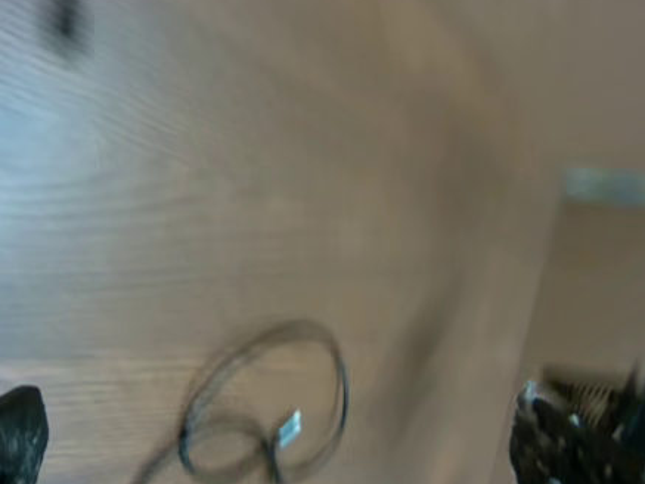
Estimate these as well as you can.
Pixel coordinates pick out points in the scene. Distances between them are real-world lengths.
Q1. what is distance between the point at <146, 114> and the point at <260, 101>
A1. It comes to 3.6 in.

Q2. Tell me how far into the scene the point at <269, 257> sits, measured from the camera.
A2. Close to 14.5 in.

Q3. What's the length of the vector from the point at <123, 157> to the point at <269, 257>?
A3. About 5.6 in, straight-line.

Q4. Say how far the point at <502, 43> is from the point at <143, 101>.
A4. It's about 20.1 in.

Q5. How far is the point at <502, 43> from where the picture was taken?
A5. The depth is 24.3 in.

Q6. Guess how far the point at <146, 114> is from the lens.
A6. Around 10.4 in.

Q7. How far away from the viewer does the point at <123, 157> sit?
A7. 10.1 in or so.

